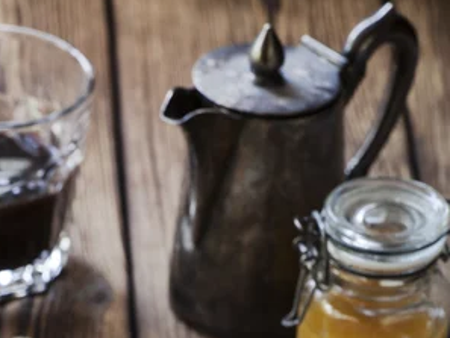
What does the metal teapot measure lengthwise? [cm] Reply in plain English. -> 14.9 centimetres or so.
